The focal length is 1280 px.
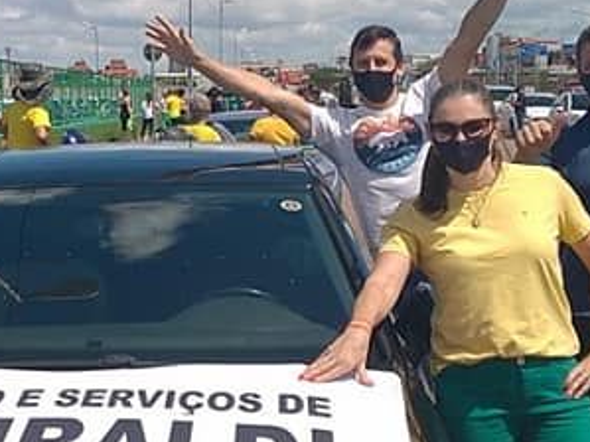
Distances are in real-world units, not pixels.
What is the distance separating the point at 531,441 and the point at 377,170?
1419 mm

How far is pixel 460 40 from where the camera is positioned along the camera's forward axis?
4854mm

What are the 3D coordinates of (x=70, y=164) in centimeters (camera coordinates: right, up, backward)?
(-73, 18, -409)

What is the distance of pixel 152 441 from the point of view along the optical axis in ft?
8.91

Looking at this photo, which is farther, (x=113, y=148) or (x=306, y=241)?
(x=113, y=148)

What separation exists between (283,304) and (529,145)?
1.08 meters

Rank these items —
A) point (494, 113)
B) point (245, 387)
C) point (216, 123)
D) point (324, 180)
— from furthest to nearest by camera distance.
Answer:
point (216, 123) → point (324, 180) → point (494, 113) → point (245, 387)

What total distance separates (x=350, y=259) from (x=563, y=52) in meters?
66.8

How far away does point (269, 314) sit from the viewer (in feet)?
11.2

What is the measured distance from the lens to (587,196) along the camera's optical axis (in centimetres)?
418

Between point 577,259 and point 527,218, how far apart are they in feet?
2.67

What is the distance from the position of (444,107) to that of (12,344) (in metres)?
1.30

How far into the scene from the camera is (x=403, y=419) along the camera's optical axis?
300cm

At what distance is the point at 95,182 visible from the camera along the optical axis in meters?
3.88

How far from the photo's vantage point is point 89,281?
3493 mm

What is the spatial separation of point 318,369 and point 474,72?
2.38 m

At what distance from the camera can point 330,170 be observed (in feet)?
14.8

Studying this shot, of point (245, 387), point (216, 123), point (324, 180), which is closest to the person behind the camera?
point (245, 387)

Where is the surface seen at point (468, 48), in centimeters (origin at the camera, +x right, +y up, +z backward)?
(63, 64, -482)

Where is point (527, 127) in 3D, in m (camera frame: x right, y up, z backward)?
(0.71, 0.29, -4.10)

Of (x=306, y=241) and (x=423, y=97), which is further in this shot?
(x=423, y=97)

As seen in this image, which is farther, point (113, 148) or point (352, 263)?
point (113, 148)

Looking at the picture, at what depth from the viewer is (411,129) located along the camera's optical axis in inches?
182
